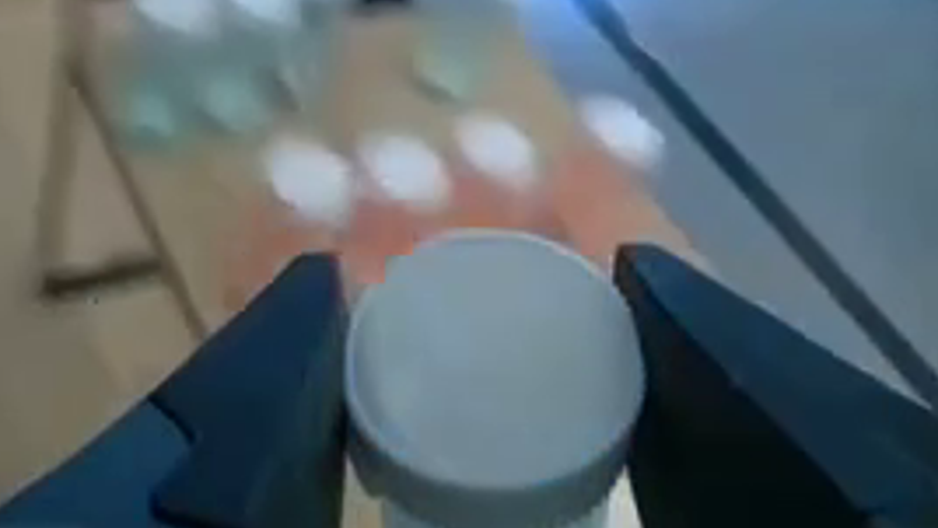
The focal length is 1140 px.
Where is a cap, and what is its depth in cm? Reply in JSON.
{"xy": [407, 173], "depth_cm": 33.9}
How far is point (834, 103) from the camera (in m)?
2.40
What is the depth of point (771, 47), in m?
2.49
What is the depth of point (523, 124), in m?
0.47
